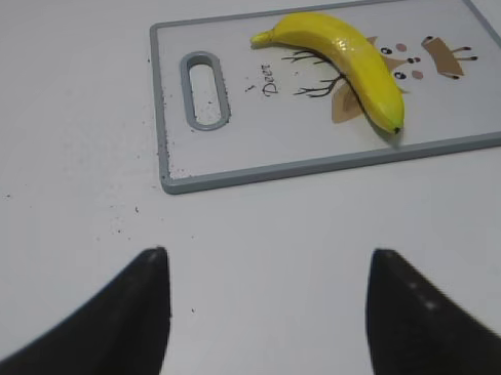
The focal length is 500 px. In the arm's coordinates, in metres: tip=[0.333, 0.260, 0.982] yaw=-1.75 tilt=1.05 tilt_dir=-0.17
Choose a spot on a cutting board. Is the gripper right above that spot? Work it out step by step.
Cutting board: at (273, 114)
Where the gripper would land: below the image
Error right in the image ≈ 0.005 m
Error up in the image ≈ 0.271 m
Image right, in the arm's axes = (cos(yaw), sin(yaw)) = (cos(-1.75), sin(-1.75)) = (-0.178, -0.984)
Image up, in the arm's axes = (-sin(yaw), cos(yaw)) = (0.984, -0.178)
Move = error right × image right + error up × image up = 0.005 × (-0.178, -0.984) + 0.271 × (0.984, -0.178) = (0.266, -0.053) m
Goal = tip + move = (0.333, 0.260) + (0.266, -0.053) = (0.599, 0.207) m
Length of the move = √(0.266² + (-0.053)²) = 0.271 m
Lined up (within 0.02 m)? 0.271 ≥ 0.02, so no
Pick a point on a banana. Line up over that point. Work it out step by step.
Banana: at (323, 34)
Where the gripper would land: below the image
Error right in the image ≈ 0.053 m
Error up in the image ≈ 0.350 m
Image right, in the arm's axes = (cos(yaw), sin(yaw)) = (cos(-1.75), sin(-1.75)) = (-0.178, -0.984)
Image up, in the arm's axes = (-sin(yaw), cos(yaw)) = (0.984, -0.178)
Move = error right × image right + error up × image up = 0.053 × (-0.178, -0.984) + 0.350 × (0.984, -0.178) = (0.335, -0.114) m
Goal = tip + move = (0.333, 0.260) + (0.335, -0.114) = (0.668, 0.146) m
Length of the move = √(0.335² + (-0.114)²) = 0.354 m
Lined up already (within 0.02 m)? 0.354 ≥ 0.02, so no
